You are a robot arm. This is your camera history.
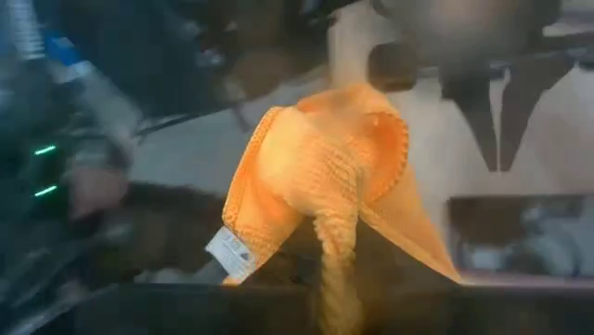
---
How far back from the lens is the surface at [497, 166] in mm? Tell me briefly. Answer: 232 mm from the camera.
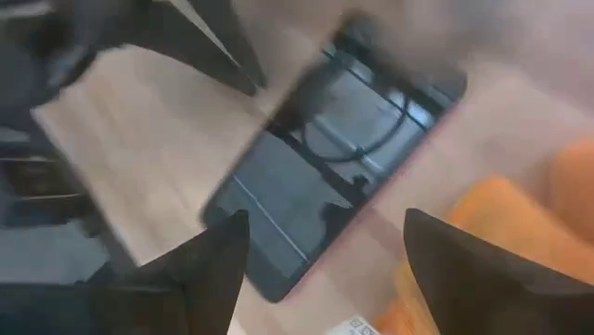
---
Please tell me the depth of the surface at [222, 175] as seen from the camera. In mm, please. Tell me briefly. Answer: About 188 mm from the camera.
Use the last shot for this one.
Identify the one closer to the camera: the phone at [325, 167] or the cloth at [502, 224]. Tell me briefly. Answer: Looks like the cloth.
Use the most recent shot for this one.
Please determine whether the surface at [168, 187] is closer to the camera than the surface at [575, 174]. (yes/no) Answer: No.
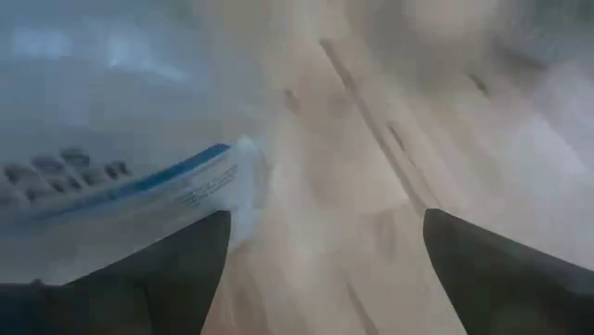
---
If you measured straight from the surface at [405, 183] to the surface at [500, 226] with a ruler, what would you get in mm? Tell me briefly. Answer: ~76 mm
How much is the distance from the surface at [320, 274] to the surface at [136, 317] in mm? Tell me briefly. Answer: roughly 139 mm
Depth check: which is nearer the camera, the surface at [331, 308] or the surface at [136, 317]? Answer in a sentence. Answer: It looks like the surface at [136, 317] is nearer.
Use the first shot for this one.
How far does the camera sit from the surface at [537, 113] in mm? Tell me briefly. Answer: 313 mm or so.
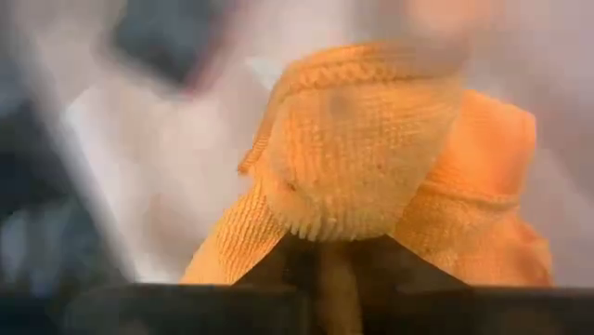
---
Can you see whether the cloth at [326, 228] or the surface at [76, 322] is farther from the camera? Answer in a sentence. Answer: I think the cloth at [326, 228].
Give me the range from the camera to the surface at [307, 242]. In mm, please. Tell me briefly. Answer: 77 mm or so.
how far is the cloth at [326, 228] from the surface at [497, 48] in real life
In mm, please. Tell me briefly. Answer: Close to 136 mm.
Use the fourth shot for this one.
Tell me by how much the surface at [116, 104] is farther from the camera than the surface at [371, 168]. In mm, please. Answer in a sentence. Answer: That's about 122 mm.
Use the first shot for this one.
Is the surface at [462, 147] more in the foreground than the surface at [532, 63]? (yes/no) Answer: No.
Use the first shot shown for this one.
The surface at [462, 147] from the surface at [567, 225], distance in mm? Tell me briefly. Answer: About 114 mm apart.
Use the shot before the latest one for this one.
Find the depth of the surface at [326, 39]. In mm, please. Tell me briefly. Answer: 283 mm, roughly.
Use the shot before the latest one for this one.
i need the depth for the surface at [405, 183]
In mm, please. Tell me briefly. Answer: Approximately 222 mm.
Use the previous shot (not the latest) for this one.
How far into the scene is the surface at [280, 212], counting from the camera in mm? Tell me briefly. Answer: Maybe 196 mm.
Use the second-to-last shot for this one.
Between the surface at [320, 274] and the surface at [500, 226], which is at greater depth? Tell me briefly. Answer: Probably the surface at [500, 226].
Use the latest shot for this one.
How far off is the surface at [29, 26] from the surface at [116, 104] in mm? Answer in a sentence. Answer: It comes to 95 mm.
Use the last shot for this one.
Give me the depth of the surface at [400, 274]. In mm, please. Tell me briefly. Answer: Close to 62 mm.
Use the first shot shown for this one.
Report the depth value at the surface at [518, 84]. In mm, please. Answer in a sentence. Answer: I'd say 221 mm.
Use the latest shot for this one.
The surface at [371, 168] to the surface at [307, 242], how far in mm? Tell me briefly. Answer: Around 25 mm.
